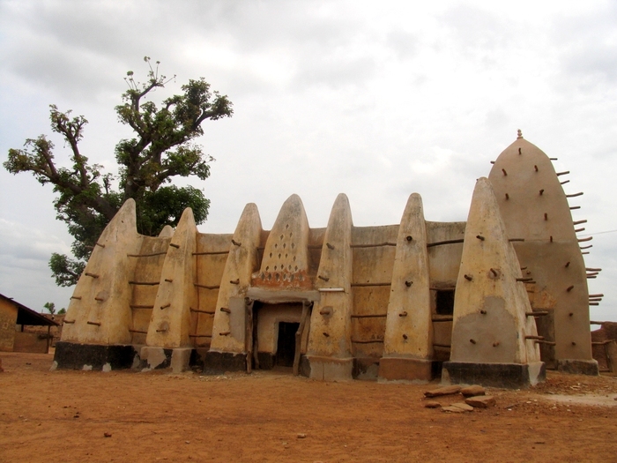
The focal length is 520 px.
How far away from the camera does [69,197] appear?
827 inches

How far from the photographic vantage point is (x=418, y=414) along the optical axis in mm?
8102

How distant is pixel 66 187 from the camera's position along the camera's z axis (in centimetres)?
2109

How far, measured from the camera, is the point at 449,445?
629cm

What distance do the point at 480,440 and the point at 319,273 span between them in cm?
683

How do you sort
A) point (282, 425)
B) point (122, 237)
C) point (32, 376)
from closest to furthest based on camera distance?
1. point (282, 425)
2. point (32, 376)
3. point (122, 237)

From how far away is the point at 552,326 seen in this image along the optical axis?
13930 mm

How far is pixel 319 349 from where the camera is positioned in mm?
12242

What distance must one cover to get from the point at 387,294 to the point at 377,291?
26 centimetres

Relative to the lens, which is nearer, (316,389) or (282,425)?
(282,425)

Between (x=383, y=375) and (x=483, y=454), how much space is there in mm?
5651

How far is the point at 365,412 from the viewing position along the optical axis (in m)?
8.43

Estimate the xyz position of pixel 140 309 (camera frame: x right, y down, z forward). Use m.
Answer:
(-5.00, 2.34, 15.63)

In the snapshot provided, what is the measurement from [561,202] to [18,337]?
2200 centimetres

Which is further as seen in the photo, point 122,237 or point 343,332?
point 122,237

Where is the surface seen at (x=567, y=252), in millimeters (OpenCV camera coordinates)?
(6932, 567, 14062)

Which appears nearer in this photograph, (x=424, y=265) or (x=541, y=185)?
(x=424, y=265)

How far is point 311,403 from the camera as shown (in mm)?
9312

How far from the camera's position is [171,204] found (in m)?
22.8

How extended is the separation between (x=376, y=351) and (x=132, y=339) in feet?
24.4

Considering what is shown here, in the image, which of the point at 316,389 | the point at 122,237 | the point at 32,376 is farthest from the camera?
the point at 122,237

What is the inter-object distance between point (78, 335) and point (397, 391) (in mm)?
9492

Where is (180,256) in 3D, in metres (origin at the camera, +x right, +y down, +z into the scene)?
(-3.61, 0.69, 14.76)
